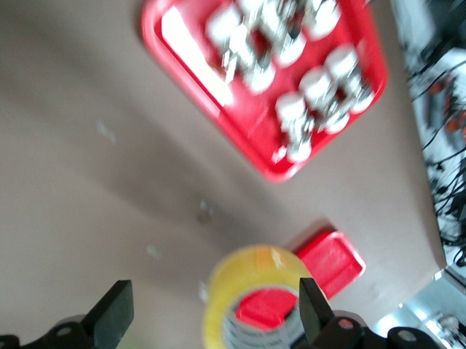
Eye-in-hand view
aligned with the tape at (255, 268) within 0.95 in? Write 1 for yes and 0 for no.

0

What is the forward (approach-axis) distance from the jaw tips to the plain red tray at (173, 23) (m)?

0.196 m.

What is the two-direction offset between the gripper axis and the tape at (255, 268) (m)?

Right by 0.032 m; down by 0.049 m.

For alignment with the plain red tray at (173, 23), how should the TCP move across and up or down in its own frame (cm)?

Left by 6.5 cm; up by 23.3 cm.

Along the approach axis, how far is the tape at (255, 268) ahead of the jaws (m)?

0.138 m.

